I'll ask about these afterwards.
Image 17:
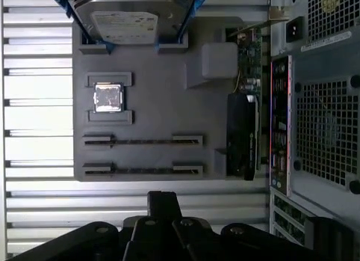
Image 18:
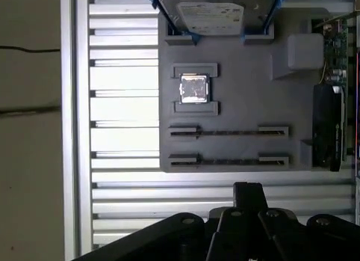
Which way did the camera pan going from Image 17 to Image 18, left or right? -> left
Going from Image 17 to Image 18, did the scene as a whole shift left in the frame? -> no
